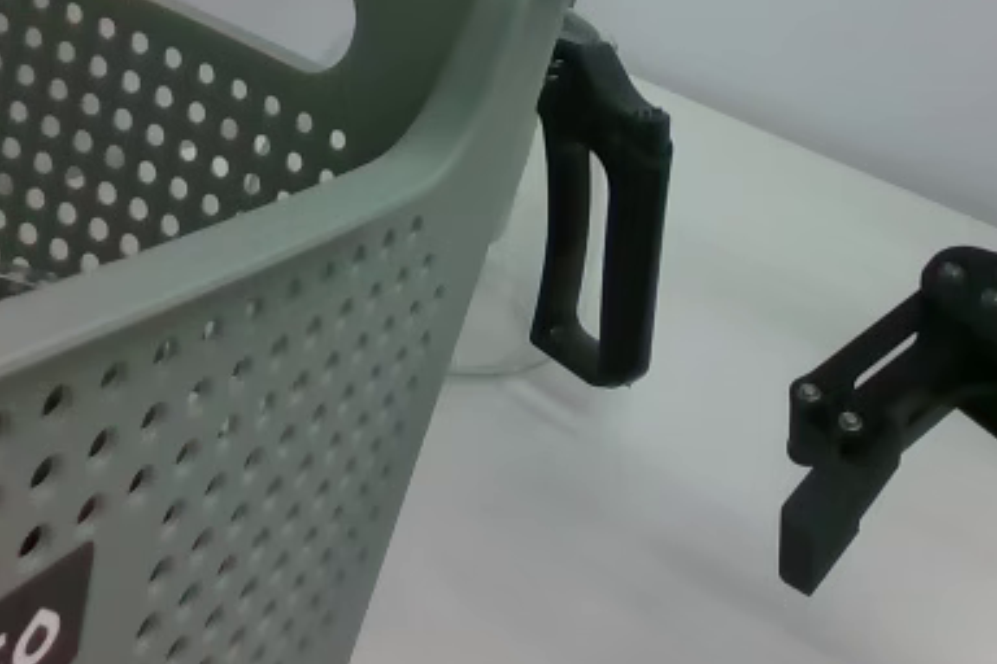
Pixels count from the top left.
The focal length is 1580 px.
[request] Sanity check: how long is the black loop handle really? Use centimeters.
[reply] 11.0 cm
[request] Depth of the black loop handle from the viewer? Use centimeters.
[reply] 49.1 cm
